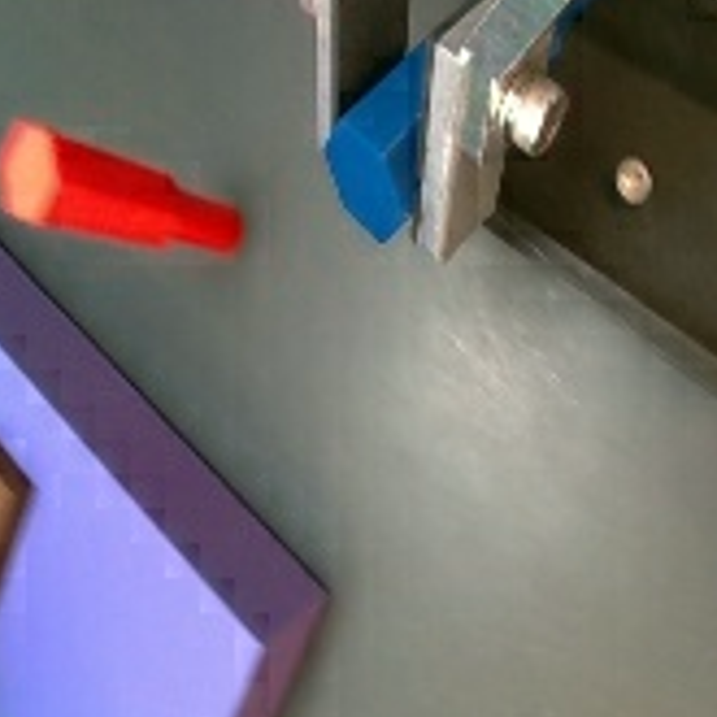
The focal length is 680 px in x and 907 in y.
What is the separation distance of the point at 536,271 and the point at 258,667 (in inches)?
5.34

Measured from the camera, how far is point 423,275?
0.826 ft

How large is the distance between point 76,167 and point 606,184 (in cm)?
16.5

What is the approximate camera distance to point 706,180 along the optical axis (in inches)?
8.24

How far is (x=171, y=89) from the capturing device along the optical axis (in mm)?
294

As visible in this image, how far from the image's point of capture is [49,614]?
25.0 cm

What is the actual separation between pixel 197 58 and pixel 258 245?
0.070 metres

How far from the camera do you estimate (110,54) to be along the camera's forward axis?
30.7cm

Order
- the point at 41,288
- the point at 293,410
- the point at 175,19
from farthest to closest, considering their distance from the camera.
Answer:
the point at 41,288
the point at 175,19
the point at 293,410

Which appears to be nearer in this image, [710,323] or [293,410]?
[710,323]

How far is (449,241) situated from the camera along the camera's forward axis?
0.140 meters

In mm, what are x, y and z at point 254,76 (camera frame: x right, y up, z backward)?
(-43, 88, -278)

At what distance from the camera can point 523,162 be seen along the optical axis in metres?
0.230

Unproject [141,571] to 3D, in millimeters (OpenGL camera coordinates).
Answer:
(-74, -54, -234)

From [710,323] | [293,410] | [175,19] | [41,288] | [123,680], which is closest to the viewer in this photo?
[710,323]

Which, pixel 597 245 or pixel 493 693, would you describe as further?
pixel 493 693

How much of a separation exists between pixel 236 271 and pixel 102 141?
0.087 meters

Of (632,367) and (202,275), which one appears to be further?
(202,275)

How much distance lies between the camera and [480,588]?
24.5 cm

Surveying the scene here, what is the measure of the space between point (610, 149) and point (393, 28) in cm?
10.2

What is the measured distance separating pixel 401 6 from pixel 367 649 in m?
0.180

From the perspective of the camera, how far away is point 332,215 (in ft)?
0.871

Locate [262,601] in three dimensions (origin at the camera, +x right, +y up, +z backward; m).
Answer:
(-0.032, -0.062, -0.234)
